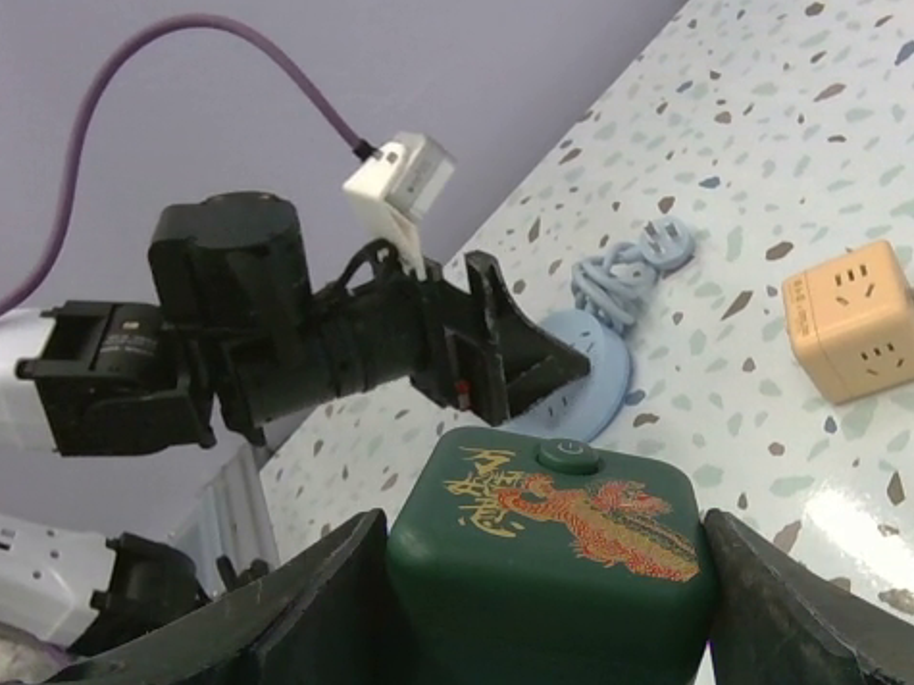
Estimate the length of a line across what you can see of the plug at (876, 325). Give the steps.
True size ≈ 7.1 cm
Edge pixels: (852, 252), (896, 383)
Apparent size = √((896 − 852)² + (383 − 252)²) = 138 px
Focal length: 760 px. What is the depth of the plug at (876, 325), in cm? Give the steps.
Distance from the camera = focal length × true size ÷ apparent size = 760 × 7.1 ÷ 138 = 39.1 cm
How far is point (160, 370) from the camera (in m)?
0.383
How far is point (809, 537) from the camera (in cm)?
38.7
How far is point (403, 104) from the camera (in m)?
0.724
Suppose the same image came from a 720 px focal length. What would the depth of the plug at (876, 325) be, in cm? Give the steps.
Distance from the camera = focal length × true size ÷ apparent size = 720 × 7.1 ÷ 138 = 37.0 cm
